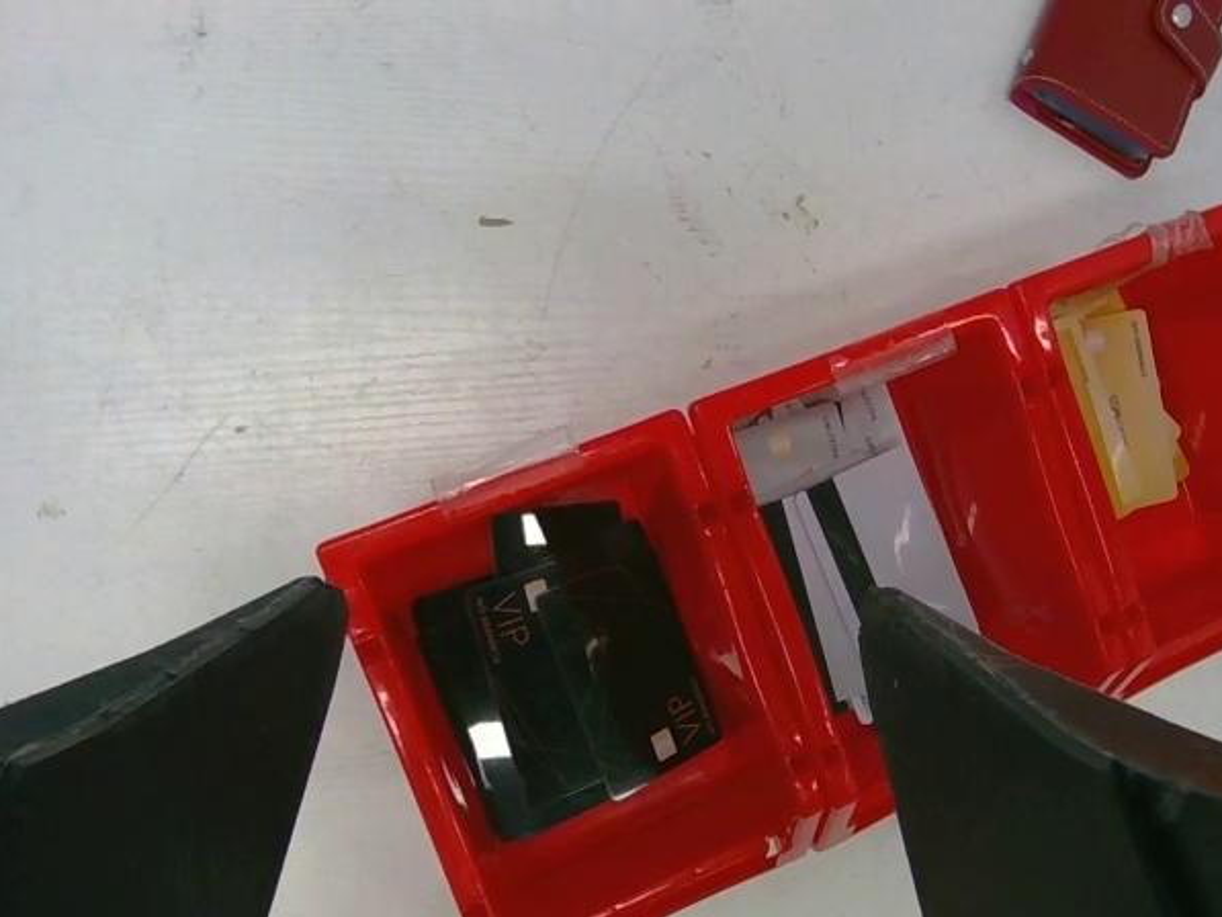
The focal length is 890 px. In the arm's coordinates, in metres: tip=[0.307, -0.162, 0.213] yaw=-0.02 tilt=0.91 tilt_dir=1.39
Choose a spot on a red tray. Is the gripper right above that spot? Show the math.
Red tray: at (1112, 598)
Going straight down, the gripper lands at: (517, 550)
Offset right in the image ≈ 0.202 m
Offset up in the image ≈ -0.014 m
Image right, in the arm's axes = (cos(yaw), sin(yaw)) = (cos(-0.02), sin(-0.02)) = (1.000, -0.020)
Image up, in the arm's axes = (-sin(yaw), cos(yaw)) = (0.020, 1.000)
Move = offset right × image right + offset up × image up = 0.202 × (1.000, -0.020) + (-0.014) × (0.020, 1.000) = (0.202, -0.018) m
New position = tip + move = (0.307, -0.162) + (0.202, -0.018) = (0.509, -0.180) m
Distance to move = √(0.202² + (-0.018)²) = 0.203 m
Lined up (within 0.02 m)? 0.203 ≥ 0.02, so no
